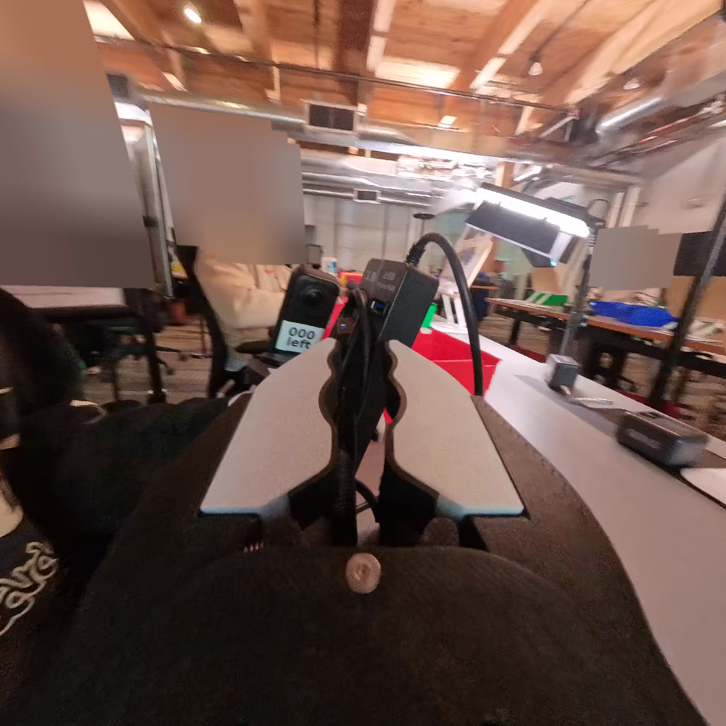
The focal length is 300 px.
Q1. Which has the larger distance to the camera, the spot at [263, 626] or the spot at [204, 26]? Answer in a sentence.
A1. When the spot at [263, 626] and the spot at [204, 26] are compared by camera distance, the farther is the spot at [204, 26].

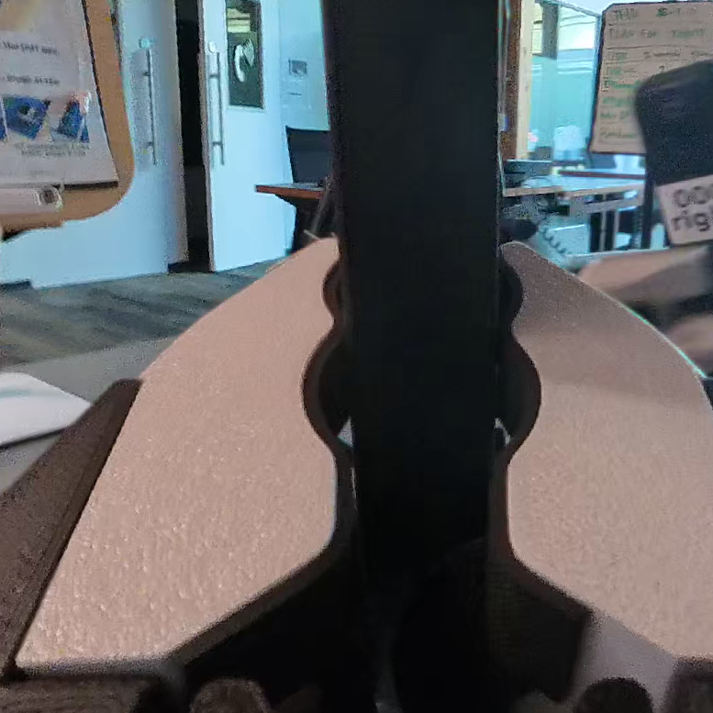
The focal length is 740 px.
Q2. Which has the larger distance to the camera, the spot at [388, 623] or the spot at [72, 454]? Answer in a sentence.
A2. When the spot at [388, 623] and the spot at [72, 454] are compared by camera distance, the farther is the spot at [388, 623].

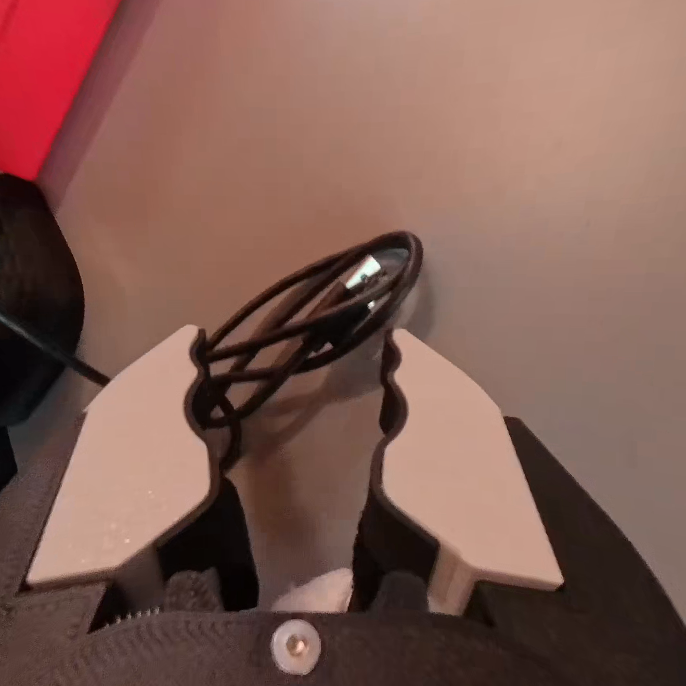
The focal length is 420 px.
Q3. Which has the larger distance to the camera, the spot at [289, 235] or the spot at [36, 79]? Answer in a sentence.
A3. When the spot at [289, 235] and the spot at [36, 79] are compared by camera distance, the farther is the spot at [36, 79].

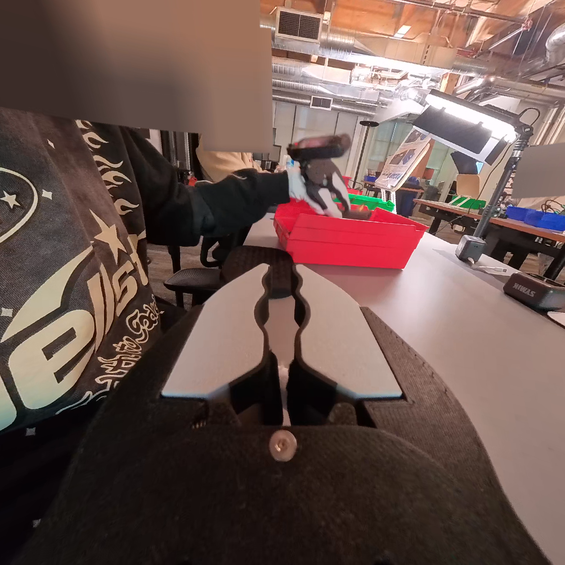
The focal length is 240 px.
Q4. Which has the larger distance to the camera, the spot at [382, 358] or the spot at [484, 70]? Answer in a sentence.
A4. When the spot at [382, 358] and the spot at [484, 70] are compared by camera distance, the farther is the spot at [484, 70].

